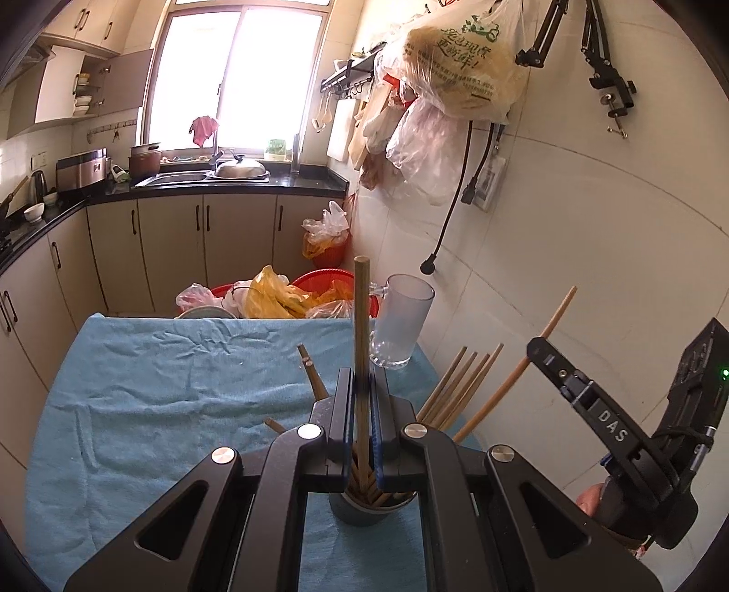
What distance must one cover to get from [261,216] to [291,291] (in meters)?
0.62

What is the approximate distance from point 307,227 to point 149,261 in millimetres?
886

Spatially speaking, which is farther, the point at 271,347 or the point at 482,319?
the point at 482,319

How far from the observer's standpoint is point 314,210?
132.5 cm

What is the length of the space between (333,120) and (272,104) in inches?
17.56

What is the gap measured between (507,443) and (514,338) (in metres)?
0.21

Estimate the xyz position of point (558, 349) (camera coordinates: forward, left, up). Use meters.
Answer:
(0.365, -0.314, -0.073)

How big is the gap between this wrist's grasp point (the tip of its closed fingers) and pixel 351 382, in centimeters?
2.0

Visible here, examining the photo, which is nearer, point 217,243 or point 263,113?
point 217,243

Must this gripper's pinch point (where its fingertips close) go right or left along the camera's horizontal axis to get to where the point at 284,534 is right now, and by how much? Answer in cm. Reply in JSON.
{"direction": "left", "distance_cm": 1.6}

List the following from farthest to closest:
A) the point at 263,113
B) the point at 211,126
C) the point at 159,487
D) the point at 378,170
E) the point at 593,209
the point at 263,113, the point at 211,126, the point at 378,170, the point at 593,209, the point at 159,487

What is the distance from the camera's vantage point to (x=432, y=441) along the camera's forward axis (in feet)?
0.24

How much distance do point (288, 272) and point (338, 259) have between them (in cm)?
34.5

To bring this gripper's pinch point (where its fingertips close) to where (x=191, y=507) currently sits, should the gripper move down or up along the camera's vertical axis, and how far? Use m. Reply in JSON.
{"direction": "down", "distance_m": 0.019}

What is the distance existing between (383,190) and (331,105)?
0.93m

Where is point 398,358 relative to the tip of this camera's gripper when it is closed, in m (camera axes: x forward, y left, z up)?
(0.353, -0.064, -0.061)

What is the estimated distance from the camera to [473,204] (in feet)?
1.78

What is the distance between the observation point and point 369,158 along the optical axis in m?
0.89

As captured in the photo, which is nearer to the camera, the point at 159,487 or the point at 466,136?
the point at 159,487

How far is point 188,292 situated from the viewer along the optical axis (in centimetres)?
76.3

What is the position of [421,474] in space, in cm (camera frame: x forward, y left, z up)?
(6.5, -1.6, -4.7)

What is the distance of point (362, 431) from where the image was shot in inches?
4.86

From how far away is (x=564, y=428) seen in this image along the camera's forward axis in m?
0.33

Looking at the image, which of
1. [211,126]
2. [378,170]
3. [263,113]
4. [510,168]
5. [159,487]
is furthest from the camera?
[263,113]

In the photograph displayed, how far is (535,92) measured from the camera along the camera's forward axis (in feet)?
1.07

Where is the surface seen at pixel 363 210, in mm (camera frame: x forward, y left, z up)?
(1109, -6, 381)

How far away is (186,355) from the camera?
39.5 centimetres
